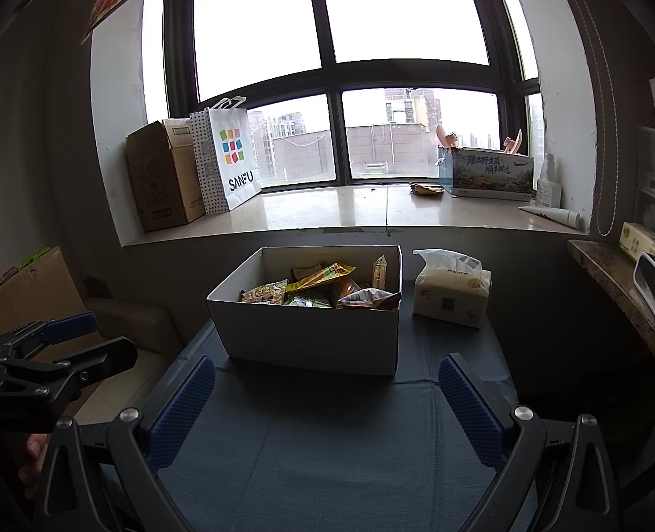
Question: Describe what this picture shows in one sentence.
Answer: An open box of packaged snacks and a pack of tissues sit on a cloth-covered table in front of a window, with bags and boxes on the sill and two grippers in the foreground.

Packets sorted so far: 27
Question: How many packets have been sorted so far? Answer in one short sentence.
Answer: So far, 27 packets have been sorted.

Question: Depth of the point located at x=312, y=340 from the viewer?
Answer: 370 millimeters

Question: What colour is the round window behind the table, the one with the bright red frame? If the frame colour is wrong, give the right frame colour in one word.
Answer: Black

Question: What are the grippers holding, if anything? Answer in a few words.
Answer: Nothing, they are empty.

